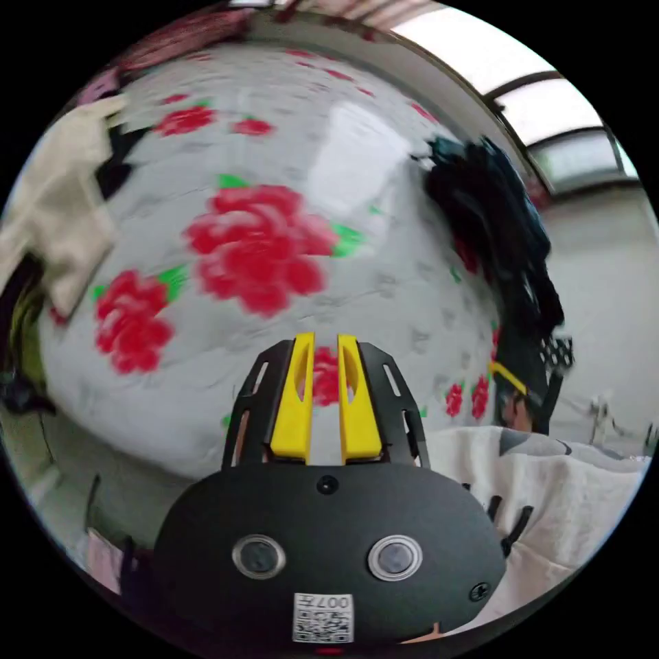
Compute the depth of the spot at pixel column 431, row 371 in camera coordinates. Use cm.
I'd estimate 27.9 cm.
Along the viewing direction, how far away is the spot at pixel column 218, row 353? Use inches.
Somewhere near 6.8 in.
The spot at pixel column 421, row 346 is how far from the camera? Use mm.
It's roughly 272 mm from the lens.
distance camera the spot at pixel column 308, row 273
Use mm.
Around 216 mm.
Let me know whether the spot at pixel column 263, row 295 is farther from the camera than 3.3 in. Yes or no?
Yes.
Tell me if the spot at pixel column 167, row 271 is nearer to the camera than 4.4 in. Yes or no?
No.
